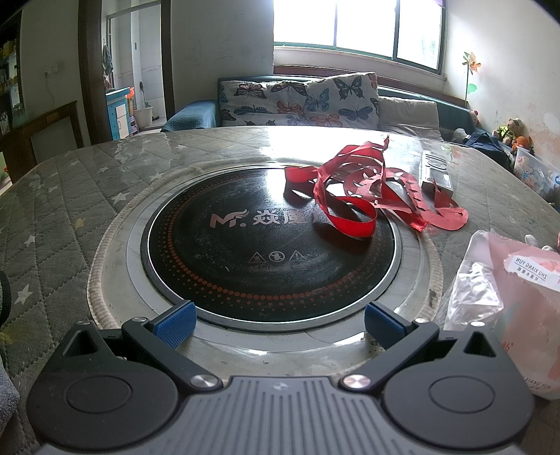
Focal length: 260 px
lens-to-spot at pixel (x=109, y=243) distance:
19.7 cm
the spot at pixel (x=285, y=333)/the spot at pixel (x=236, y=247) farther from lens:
The spot at pixel (x=236, y=247)
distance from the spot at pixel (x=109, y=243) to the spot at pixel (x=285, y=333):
17.2 cm
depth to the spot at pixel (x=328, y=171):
28.8 cm
